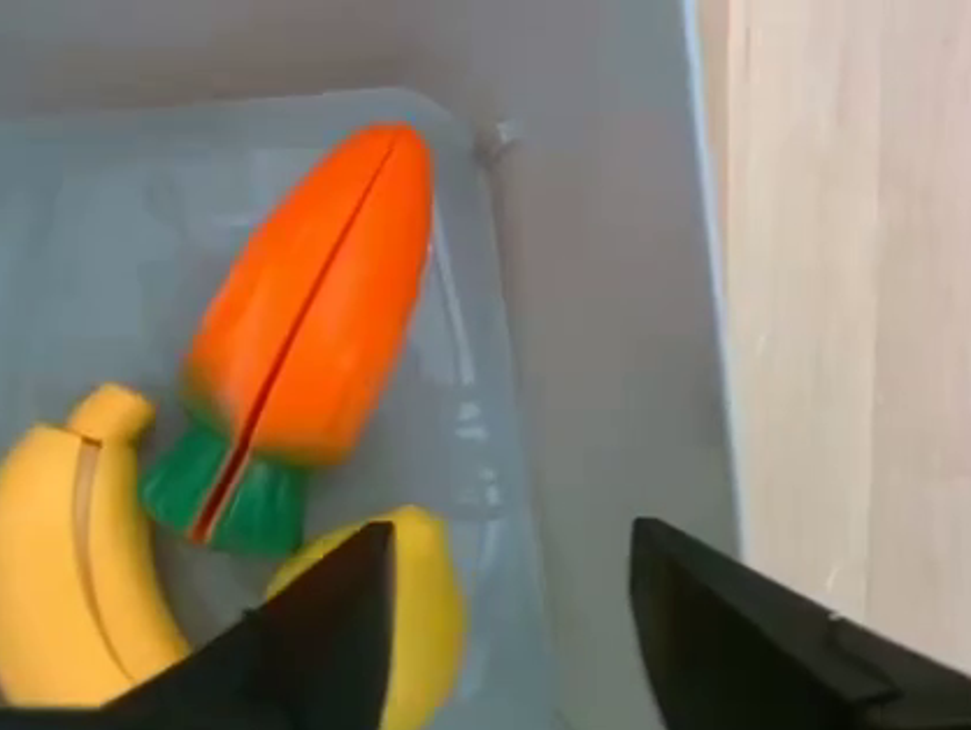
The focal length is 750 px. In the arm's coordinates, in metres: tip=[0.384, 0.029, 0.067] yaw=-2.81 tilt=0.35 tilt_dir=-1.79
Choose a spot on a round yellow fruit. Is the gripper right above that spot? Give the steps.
Round yellow fruit: pixel (423, 617)
Where the gripper would land: (431, 482)
Gap right in the picture ≈ -0.008 m
Gap up in the picture ≈ -0.020 m
Picture right, in the arm's axes = (cos(yaw), sin(yaw)) = (cos(-2.81), sin(-2.81)) = (-0.946, -0.326)
Picture up, in the arm's axes = (-sin(yaw), cos(yaw)) = (0.326, -0.946)
Move = gap right * picture right + gap up * picture up = -0.008 * (-0.946, -0.326) + (-0.020) * (0.326, -0.946) = (0.001, 0.022) m
Target = tip + move = (0.384, 0.029) + (0.001, 0.022) = (0.385, 0.051) m
Length of the move = sqrt(0.001^2 + 0.022^2) = 0.022 m
Lined up (within 0.02 m)? 0.022 >= 0.02, so no
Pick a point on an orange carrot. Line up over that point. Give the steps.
Orange carrot: pixel (310, 303)
Where the gripper would land: (431, 482)
Gap right in the picture ≈ -0.028 m
Gap up in the picture ≈ 0.037 m
Picture right, in the arm's axes = (cos(yaw), sin(yaw)) = (cos(-2.81), sin(-2.81)) = (-0.946, -0.326)
Picture up, in the arm's axes = (-sin(yaw), cos(yaw)) = (0.326, -0.946)
Move = gap right * picture right + gap up * picture up = -0.028 * (-0.946, -0.326) + 0.037 * (0.326, -0.946) = (0.039, -0.026) m
Target = tip + move = (0.384, 0.029) + (0.039, -0.026) = (0.423, 0.003) m
Length of the move = sqrt(0.039^2 + (-0.026)^2) = 0.047 m
Already lined up (within 0.02 m)? 0.047 >= 0.02, so no
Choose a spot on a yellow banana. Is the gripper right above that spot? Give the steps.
Yellow banana: pixel (63, 580)
Where the gripper would land: (431, 482)
Gap right in the picture ≈ -0.070 m
Gap up in the picture ≈ -0.011 m
Picture right, in the arm's axes = (cos(yaw), sin(yaw)) = (cos(-2.81), sin(-2.81)) = (-0.946, -0.326)
Picture up, in the arm's axes = (-sin(yaw), cos(yaw)) = (0.326, -0.946)
Move = gap right * picture right + gap up * picture up = -0.070 * (-0.946, -0.326) + (-0.011) * (0.326, -0.946) = (0.063, 0.033) m
Target = tip + move = (0.384, 0.029) + (0.063, 0.033) = (0.447, 0.062) m
Length of the move = sqrt(0.063^2 + 0.033^2) = 0.071 m
Lined up (within 0.02 m)? 0.071 >= 0.02, so no
